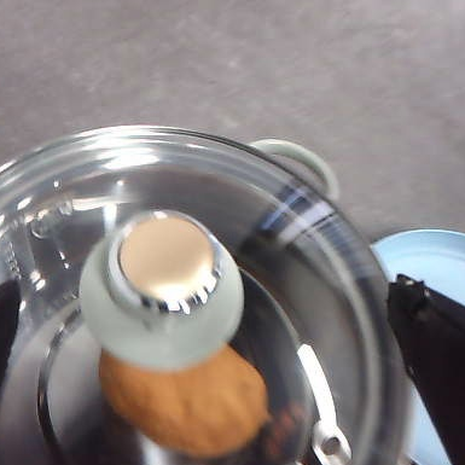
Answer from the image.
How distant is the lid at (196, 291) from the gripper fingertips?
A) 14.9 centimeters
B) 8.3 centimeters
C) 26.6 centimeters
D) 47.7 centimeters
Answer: B
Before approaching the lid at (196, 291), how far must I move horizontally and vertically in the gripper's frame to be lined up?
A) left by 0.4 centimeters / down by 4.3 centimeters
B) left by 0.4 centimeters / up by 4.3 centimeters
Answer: A
